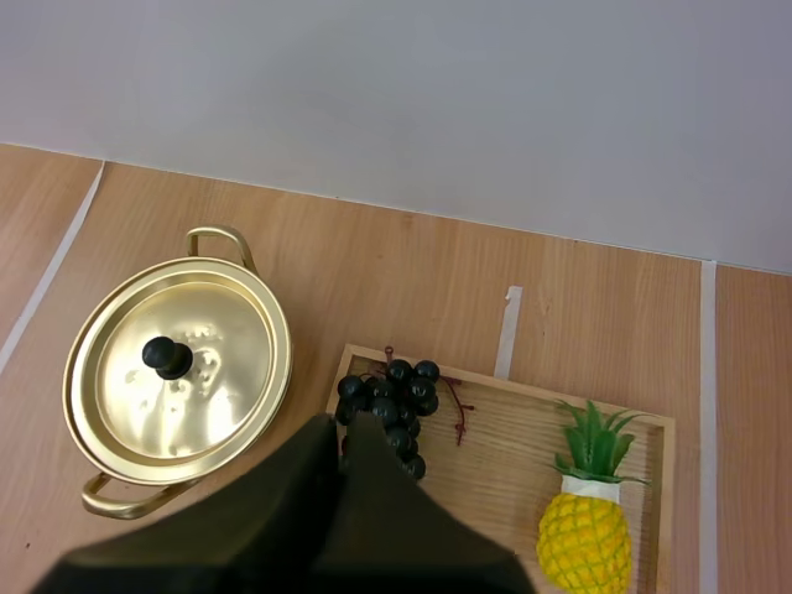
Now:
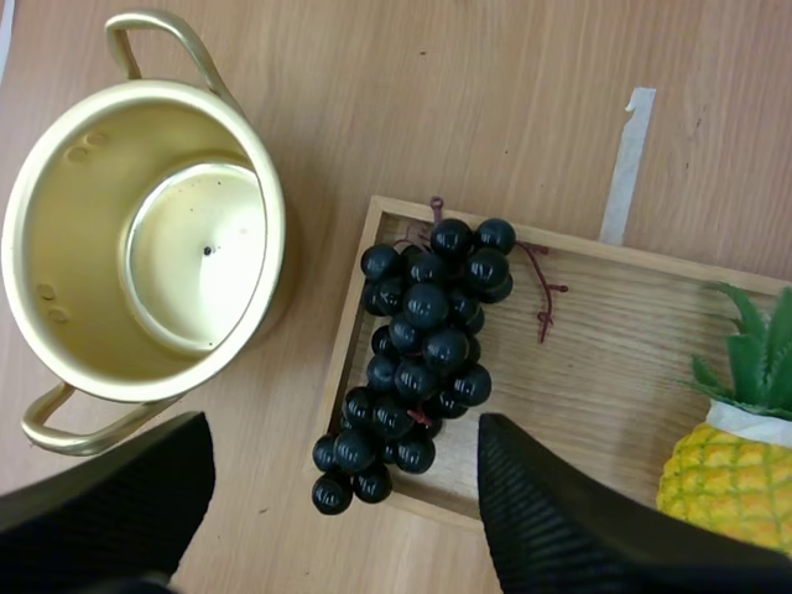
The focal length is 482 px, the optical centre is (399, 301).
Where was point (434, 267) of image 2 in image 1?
[388, 389]
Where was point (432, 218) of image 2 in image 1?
[385, 359]
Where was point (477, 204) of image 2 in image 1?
[415, 351]
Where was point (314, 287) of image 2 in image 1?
[298, 407]
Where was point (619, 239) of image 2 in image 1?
[506, 377]
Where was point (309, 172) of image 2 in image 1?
[300, 326]
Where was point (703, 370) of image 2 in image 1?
[561, 461]
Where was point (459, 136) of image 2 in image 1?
[403, 309]
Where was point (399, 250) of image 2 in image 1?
[363, 380]
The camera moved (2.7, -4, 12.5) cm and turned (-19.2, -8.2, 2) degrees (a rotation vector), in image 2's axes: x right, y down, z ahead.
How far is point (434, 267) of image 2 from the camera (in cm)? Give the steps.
In image 1: (388, 389)
Lens distortion: small
With the camera's turn undone = (388, 389) rotated by (19.2, 8.2, -2) degrees = (458, 225)
Shift in y = 225 − 267 = -42 px
Pixels from centre = 225 − 301 = -76 px
Depth = (focal length × move down − pixels from centre × move ahead) / shift = (482 × (-4) − (-76) × 12.5) / (-42) = (-1928 − (-950)) / (-42) = -978 / (-42) = 23.3 cm
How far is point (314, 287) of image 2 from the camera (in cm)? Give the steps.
In image 1: (298, 407)
Lens distortion: small
With the camera's turn undone = (298, 407) rotated by (19.2, 8.2, -2) degrees = (371, 245)
Shift in x = 371 − 314 = 57 px
Pixels from centre = 371 − 399 = -28 px
Depth = (focal length × move right − pixels from centre × move ahead) / shift = (482 × 2.7 − (-28) × 12.5) / 57 = (1301.4 − (-350)) / 57 = 1651.4 / 57 = 29.0 cm
